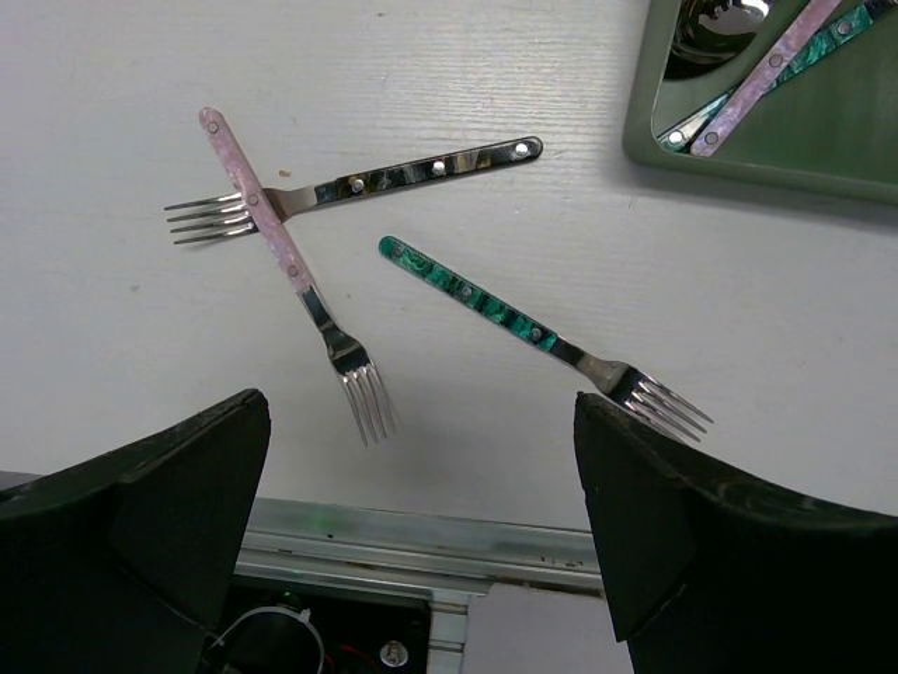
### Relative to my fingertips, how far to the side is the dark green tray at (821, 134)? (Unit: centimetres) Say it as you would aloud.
Twenty-one centimetres right.

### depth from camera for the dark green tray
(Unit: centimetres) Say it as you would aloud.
Twenty-nine centimetres.

